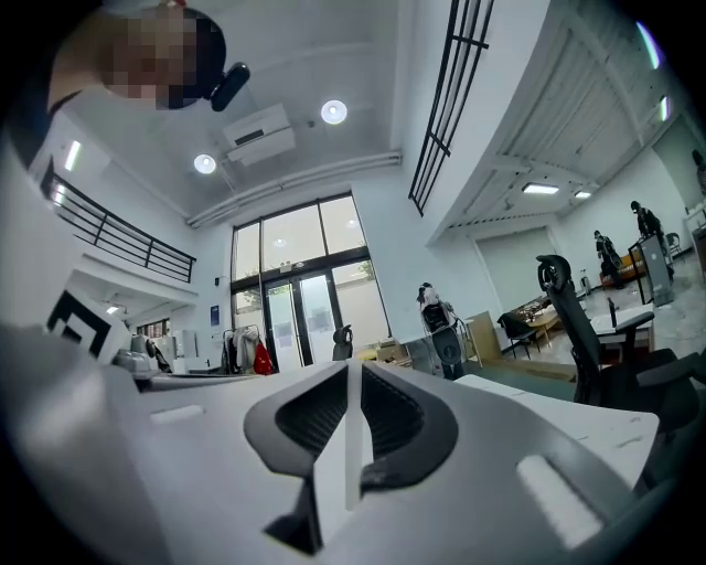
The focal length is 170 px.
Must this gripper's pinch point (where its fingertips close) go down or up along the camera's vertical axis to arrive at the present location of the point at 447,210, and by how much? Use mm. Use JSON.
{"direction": "up", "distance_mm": 1087}

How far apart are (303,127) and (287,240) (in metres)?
2.734

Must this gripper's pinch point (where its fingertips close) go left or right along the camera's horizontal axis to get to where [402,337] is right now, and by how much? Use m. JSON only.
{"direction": "right", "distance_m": 0.861}

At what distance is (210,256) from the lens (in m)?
3.628

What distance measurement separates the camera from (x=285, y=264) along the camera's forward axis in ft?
11.871

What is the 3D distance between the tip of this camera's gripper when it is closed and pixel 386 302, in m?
3.053

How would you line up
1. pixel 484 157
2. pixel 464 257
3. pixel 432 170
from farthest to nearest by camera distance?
pixel 464 257 > pixel 432 170 > pixel 484 157

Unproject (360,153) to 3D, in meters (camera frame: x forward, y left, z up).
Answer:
(3.656, -0.134, 3.215)

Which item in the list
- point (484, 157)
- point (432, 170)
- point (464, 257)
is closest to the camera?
point (484, 157)

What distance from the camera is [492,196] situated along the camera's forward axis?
88.62 inches

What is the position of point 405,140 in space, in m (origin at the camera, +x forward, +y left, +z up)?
(2.962, -1.113, 3.075)

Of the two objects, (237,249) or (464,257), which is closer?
(464,257)

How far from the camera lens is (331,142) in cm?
347.9

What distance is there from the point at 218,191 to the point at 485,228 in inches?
278.59

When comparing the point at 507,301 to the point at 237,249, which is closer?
the point at 507,301

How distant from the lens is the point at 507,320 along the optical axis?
228.4 centimetres

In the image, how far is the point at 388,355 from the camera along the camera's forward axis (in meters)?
2.439

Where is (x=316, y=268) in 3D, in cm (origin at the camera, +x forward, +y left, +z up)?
(356.0, 84.5, 24.5)

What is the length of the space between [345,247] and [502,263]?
3.529 metres

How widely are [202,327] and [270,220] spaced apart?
326.1cm

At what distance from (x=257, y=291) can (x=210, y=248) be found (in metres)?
2.082

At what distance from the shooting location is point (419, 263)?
313.5 centimetres

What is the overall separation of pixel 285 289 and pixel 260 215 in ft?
7.614

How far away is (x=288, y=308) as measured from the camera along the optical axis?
3.396m

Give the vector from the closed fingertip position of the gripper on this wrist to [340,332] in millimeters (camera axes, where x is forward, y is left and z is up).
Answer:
(1319, 122, -412)

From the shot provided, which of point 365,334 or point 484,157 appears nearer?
point 484,157

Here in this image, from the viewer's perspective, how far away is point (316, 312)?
335.1 cm
